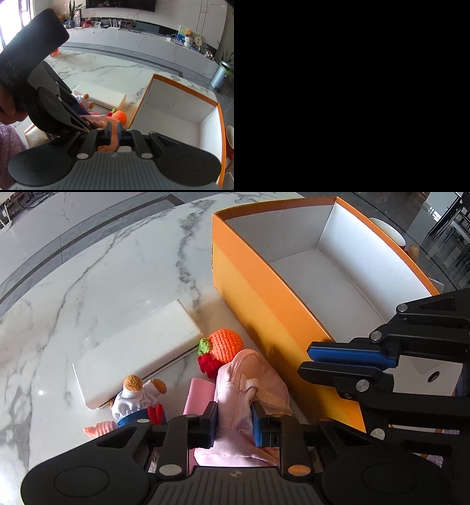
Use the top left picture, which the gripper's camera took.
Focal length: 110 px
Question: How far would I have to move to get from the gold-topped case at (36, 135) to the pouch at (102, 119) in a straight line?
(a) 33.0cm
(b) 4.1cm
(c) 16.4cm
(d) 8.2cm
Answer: (c) 16.4cm

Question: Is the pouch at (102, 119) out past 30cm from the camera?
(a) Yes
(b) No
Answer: (b) No

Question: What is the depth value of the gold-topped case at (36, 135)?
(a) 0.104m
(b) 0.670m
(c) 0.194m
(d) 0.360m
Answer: (c) 0.194m

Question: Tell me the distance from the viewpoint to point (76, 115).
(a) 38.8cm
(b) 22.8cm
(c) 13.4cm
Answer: (c) 13.4cm

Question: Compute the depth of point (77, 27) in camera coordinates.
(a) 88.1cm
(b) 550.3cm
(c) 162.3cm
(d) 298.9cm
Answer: (c) 162.3cm

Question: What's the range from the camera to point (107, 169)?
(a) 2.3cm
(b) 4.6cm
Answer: (b) 4.6cm

